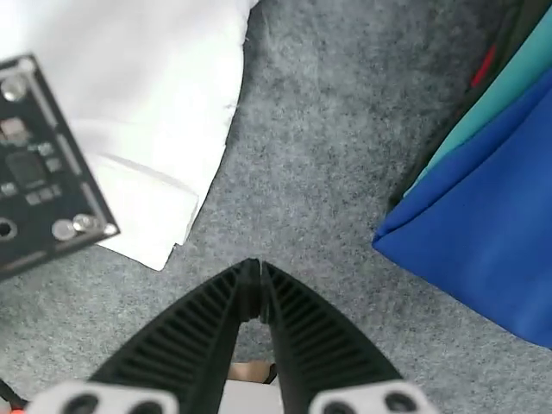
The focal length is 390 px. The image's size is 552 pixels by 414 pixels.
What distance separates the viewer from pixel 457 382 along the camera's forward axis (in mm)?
277

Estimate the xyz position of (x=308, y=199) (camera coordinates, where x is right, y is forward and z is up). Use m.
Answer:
(0.014, 0.223, 0.005)

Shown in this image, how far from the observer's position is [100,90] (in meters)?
0.200

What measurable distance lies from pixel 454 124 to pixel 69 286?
243 mm

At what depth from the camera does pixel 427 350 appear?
0.265m

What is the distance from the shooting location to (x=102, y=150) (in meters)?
0.213

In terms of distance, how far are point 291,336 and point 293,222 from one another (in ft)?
0.439

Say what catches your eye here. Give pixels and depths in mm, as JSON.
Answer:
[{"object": "grey worktop", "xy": [345, 129], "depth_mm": 206}]

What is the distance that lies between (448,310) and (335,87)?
0.523 ft

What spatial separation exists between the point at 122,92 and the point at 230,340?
149 millimetres

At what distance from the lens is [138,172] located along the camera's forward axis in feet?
0.715

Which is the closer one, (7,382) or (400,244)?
(400,244)

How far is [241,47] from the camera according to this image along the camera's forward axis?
0.191 m

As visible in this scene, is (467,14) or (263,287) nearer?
(263,287)

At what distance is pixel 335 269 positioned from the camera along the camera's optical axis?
0.789 ft

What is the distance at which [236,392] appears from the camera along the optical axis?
0.254 m

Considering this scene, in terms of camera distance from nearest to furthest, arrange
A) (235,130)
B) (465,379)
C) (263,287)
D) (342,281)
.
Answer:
(263,287) → (235,130) → (342,281) → (465,379)

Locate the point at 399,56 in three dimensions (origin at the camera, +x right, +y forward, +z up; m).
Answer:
(0.057, 0.191, 0.074)
